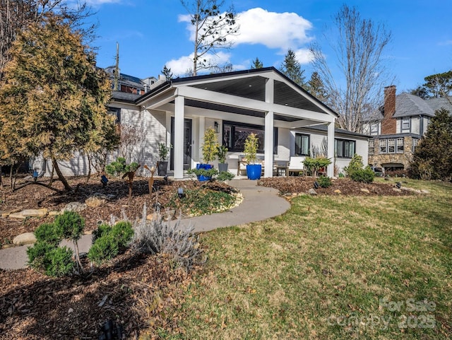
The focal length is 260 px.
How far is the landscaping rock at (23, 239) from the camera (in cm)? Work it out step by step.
Edges: (12, 241), (36, 238)
Actual size ~ 36.4 cm
Size in the image = sqrt((36 - 12)**2 + (241 - 238)**2) = 24 px
Distance = focal length * actual size / size in the image = 260 * 36.4 / 24 = 394.3 cm
